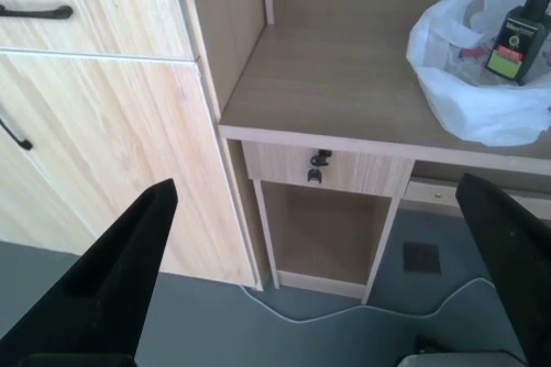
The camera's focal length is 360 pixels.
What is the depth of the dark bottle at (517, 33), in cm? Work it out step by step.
Physical size ~ 6.7 cm
Opposite edges: (502, 26), (542, 46)
Apparent size = sqrt((542 - 502)**2 + (46 - 26)**2) = 45 px
Depth = focal length * physical size / apparent size = 360 * 6.7 / 45 = 53.6 cm
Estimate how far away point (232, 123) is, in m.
0.58
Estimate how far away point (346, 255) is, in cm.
105.0
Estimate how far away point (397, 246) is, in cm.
118.6
